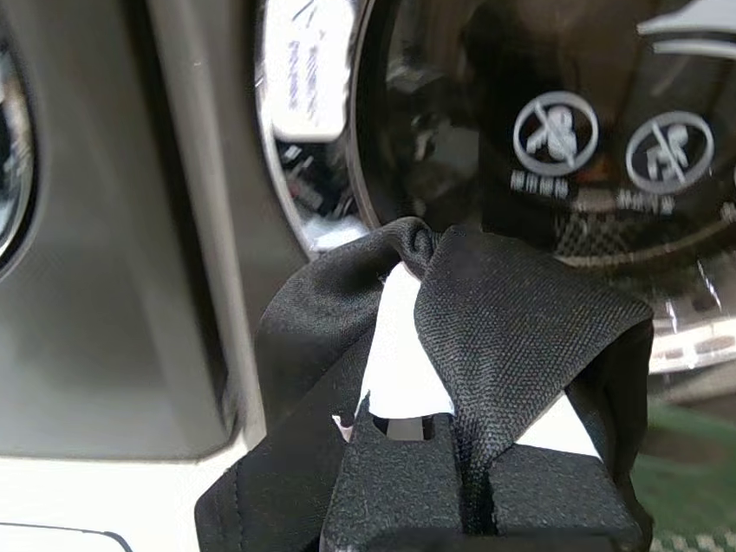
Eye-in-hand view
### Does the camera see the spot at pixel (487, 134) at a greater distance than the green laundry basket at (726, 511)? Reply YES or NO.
NO

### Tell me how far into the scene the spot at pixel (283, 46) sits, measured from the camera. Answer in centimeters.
~33.0cm

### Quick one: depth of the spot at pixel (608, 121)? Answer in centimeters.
~34.4cm

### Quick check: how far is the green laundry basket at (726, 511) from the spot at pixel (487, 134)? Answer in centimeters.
~43.3cm

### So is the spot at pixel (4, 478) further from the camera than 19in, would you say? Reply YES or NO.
YES

